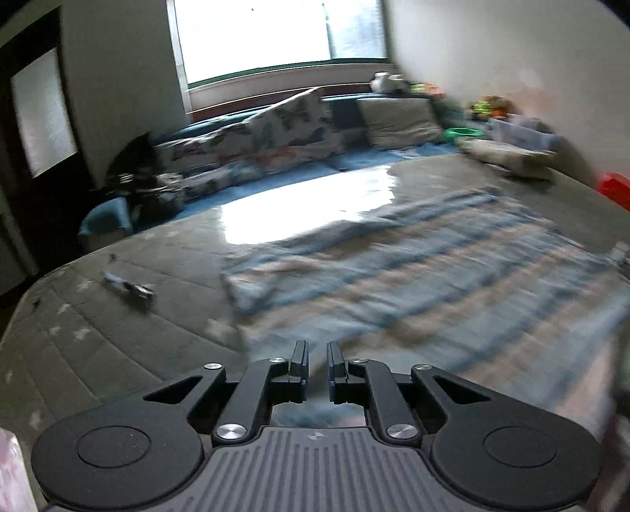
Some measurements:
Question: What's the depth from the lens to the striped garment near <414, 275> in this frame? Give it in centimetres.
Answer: Looks like 27.6 centimetres.

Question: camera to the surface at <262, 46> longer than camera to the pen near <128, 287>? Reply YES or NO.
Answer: YES.

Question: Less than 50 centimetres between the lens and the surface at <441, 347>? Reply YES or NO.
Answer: YES.

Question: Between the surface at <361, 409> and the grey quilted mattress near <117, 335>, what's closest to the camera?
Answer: The surface at <361, 409> is nearer.

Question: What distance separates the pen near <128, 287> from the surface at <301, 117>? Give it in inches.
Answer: I'd say 67.5 inches.

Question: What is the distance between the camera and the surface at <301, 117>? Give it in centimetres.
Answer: It's 167.4 centimetres away.

